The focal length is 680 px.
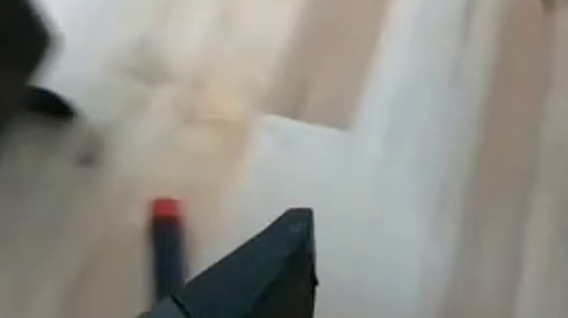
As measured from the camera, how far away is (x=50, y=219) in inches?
12.40

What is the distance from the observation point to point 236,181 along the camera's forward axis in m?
0.310

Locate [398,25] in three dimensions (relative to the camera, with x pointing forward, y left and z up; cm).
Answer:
(33.9, -5.9, 6.9)

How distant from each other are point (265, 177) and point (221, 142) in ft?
0.094

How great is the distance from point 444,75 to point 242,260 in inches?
10.00

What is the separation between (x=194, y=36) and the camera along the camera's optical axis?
0.353 metres

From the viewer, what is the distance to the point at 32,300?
29.8 centimetres

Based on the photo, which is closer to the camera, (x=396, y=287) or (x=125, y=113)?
(x=396, y=287)

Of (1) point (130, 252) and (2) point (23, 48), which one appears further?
(1) point (130, 252)

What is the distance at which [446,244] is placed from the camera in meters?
0.282

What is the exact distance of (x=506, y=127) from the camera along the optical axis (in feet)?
0.994

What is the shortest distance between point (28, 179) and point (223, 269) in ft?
0.866

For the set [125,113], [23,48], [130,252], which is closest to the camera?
[23,48]

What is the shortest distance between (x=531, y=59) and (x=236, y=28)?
0.495 ft

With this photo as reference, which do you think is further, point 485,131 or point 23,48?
point 485,131

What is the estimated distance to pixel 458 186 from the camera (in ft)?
0.962

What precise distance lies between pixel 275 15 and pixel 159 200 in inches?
4.63

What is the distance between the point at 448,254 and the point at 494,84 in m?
0.091

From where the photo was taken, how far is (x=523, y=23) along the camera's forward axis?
1.080 ft

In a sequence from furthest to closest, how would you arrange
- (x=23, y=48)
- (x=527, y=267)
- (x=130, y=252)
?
1. (x=130, y=252)
2. (x=527, y=267)
3. (x=23, y=48)

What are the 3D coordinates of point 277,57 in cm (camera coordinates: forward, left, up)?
(34.0, 0.2, 5.1)

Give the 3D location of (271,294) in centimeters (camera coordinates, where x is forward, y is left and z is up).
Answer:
(7.8, 0.1, -1.5)

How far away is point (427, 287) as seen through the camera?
274 mm
